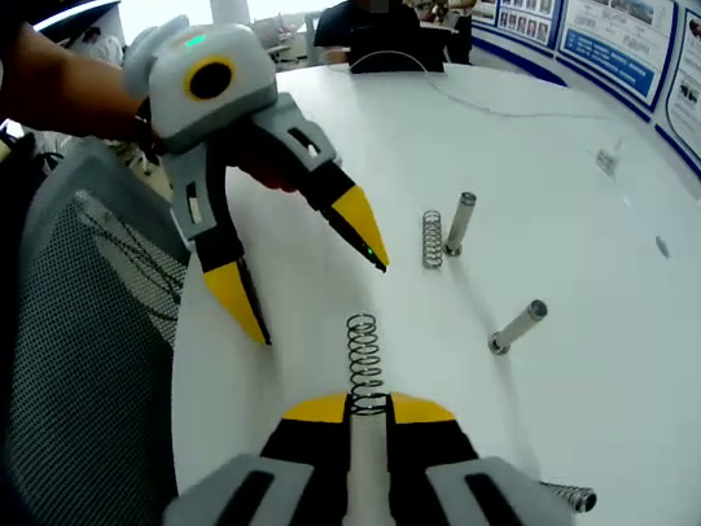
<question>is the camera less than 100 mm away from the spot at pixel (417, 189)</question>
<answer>No</answer>
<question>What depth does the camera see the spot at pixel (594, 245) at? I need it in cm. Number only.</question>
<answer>20.5</answer>
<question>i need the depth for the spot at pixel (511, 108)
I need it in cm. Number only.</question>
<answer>39.6</answer>
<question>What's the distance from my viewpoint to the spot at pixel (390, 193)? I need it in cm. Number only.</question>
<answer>25.9</answer>
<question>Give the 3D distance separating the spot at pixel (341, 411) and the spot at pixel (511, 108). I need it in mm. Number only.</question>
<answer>562</answer>
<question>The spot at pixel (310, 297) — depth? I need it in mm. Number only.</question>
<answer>199</answer>
